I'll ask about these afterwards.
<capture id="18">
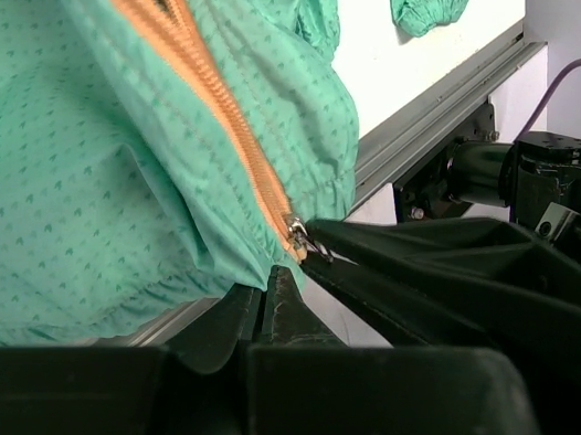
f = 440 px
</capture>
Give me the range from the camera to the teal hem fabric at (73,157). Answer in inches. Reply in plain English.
Close to 5.3 inches.
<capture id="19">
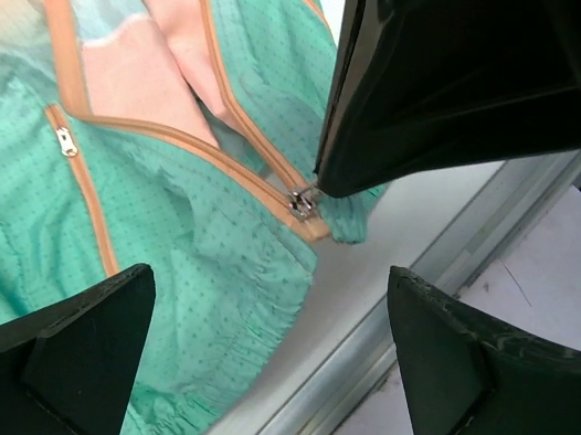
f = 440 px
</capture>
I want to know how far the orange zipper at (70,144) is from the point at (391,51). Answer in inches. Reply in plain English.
About 11.4 inches, straight-line.
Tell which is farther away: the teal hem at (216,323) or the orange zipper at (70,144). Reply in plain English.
That's the orange zipper.
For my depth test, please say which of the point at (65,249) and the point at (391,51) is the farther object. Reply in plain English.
The point at (65,249) sits farther back.
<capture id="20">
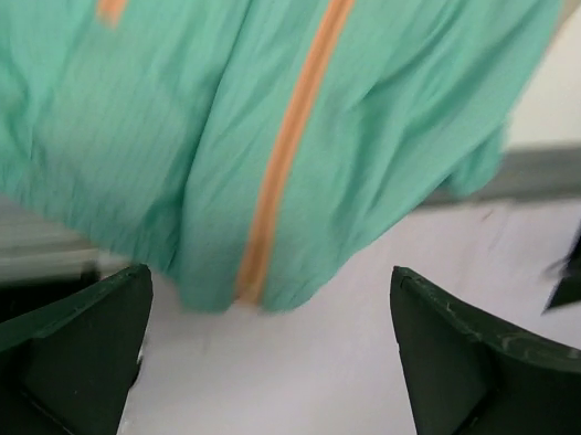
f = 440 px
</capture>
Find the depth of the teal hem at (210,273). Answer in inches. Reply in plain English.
That's 10.0 inches.
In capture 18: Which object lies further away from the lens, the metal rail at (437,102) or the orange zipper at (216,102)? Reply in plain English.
I think the metal rail.
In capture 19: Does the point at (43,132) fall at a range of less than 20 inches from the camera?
yes
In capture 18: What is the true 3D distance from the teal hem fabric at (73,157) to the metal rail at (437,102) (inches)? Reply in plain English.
Somewhere around 15.0 inches.
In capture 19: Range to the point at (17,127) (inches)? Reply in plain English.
Depth: 12.0 inches.
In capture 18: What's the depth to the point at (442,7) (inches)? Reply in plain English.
Around 14.8 inches.
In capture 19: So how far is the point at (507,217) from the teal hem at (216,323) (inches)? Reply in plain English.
Roughly 10.0 inches.
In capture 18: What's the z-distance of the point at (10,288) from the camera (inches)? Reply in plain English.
Depth: 5.8 inches.
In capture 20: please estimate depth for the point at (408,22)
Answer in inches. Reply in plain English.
Approximately 9.9 inches.
